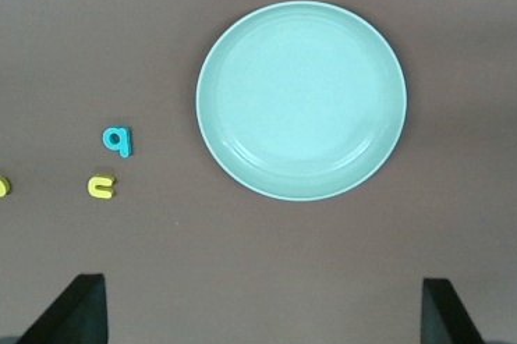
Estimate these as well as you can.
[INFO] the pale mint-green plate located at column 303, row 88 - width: 19.7cm
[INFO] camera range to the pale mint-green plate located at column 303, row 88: 52.6cm
